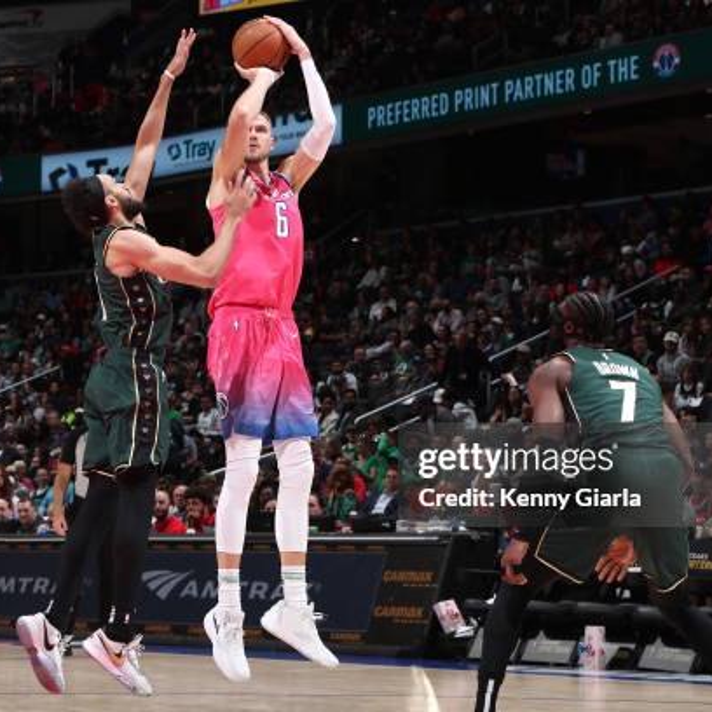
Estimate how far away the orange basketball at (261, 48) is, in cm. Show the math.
Endpoints: (231, 47), (290, 47)
Actual size ≈ 25.6 cm
Size in the image = 290 − 231 = 59 px
Focal length ≈ 1660 px
Distance = focal length × actual size ÷ size in the image = 1660 × 25.6 ÷ 59 = 720.3 cm
